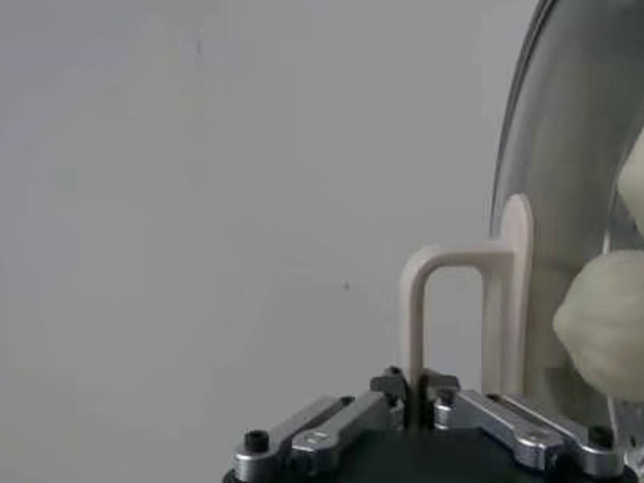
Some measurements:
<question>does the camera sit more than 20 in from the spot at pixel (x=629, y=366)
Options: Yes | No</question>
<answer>No</answer>
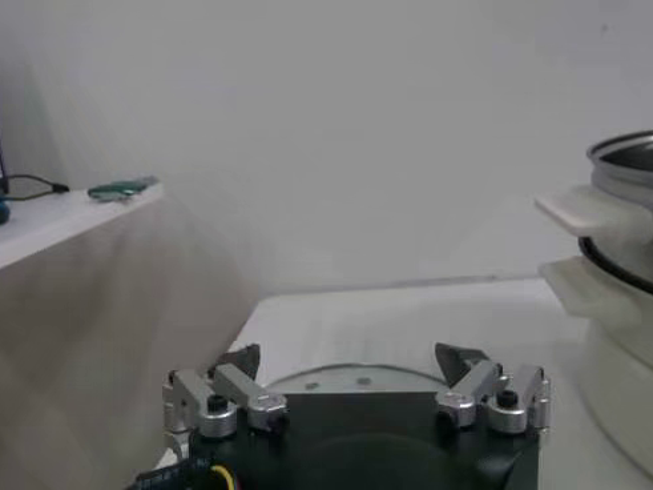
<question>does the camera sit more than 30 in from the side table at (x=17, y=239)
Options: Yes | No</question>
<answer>No</answer>
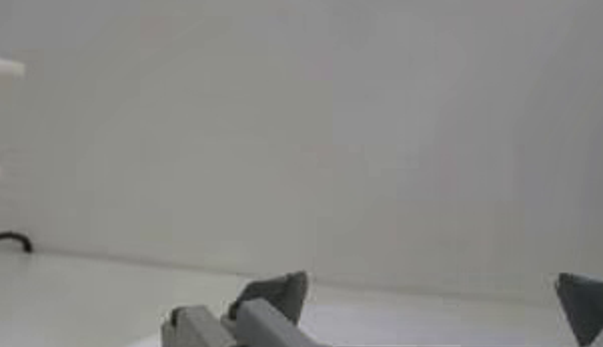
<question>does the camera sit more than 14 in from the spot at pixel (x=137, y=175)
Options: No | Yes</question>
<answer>Yes</answer>
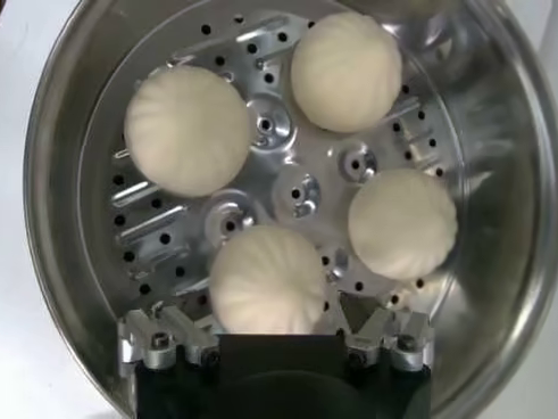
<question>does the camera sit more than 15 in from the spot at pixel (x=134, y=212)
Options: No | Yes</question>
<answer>No</answer>
